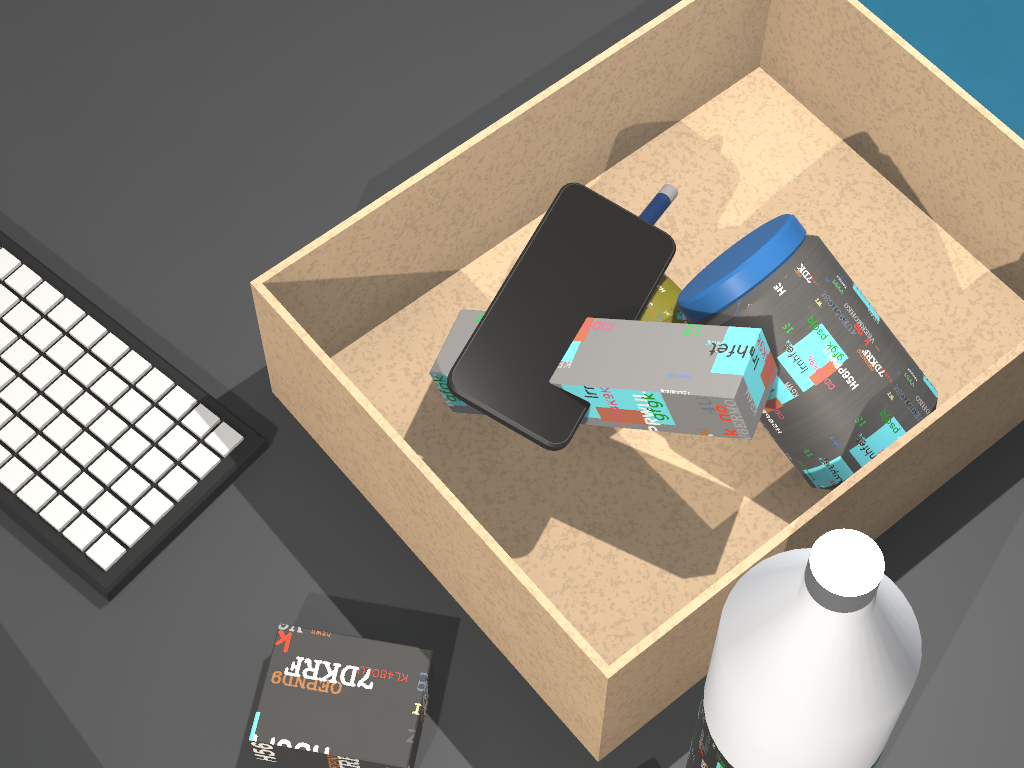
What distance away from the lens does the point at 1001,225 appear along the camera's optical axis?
1.196m

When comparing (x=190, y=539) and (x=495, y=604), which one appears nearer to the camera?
(x=495, y=604)

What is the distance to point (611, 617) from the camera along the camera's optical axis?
111.5 centimetres

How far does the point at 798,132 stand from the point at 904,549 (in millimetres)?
300

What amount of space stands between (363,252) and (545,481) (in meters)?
0.170

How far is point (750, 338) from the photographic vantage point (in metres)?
1.051

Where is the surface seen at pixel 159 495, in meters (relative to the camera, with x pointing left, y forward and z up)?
(0.202, 1.138, -0.064)

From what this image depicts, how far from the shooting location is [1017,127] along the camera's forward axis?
2195 mm

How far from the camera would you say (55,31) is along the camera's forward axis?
1.333m

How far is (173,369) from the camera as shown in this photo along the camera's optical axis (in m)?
1.184

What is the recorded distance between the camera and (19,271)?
1.215m

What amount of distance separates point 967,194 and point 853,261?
0.266ft

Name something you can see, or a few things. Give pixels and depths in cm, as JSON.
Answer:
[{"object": "box", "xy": [651, 374], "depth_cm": 106.0}]

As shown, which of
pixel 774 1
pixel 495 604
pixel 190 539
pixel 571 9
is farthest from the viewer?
pixel 571 9

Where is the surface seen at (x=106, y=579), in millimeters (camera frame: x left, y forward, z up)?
(228, 1114, -110)

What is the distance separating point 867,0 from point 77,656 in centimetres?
147.4

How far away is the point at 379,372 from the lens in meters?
1.196

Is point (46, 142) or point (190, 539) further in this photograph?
point (46, 142)
